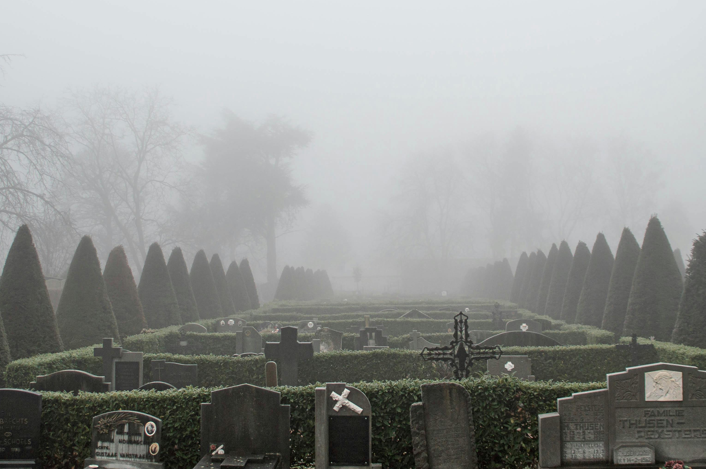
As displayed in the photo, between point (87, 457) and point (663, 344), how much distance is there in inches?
436

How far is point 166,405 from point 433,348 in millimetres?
4367

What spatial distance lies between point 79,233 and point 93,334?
481 inches

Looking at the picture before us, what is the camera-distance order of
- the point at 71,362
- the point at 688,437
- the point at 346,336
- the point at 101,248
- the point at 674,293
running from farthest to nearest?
the point at 101,248
the point at 346,336
the point at 674,293
the point at 71,362
the point at 688,437

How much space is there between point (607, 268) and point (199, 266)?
1520cm

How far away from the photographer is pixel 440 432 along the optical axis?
7919 mm

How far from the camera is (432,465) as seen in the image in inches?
311

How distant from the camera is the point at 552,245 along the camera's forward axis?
99.6ft

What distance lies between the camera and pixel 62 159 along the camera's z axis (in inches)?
1009

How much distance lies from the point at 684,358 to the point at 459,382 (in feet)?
20.6

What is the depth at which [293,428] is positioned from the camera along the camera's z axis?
332 inches

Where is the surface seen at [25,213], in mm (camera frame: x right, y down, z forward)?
(-11449, -756, 23307)

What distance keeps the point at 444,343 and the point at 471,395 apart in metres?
8.63

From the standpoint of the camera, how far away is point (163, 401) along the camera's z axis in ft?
28.4

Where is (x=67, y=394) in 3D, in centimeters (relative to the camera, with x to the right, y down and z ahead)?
(-379, 210, 913)

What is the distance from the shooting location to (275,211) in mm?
57036

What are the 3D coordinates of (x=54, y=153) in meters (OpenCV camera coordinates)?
(-11.46, -3.13, 25.34)

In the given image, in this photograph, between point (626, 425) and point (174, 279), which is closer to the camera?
point (626, 425)

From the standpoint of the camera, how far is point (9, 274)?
1433cm

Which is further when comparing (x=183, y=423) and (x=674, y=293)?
(x=674, y=293)

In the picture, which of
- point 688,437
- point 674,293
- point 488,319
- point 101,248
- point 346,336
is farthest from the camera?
point 101,248

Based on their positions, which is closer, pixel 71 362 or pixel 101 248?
pixel 71 362

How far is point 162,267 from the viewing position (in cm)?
2152
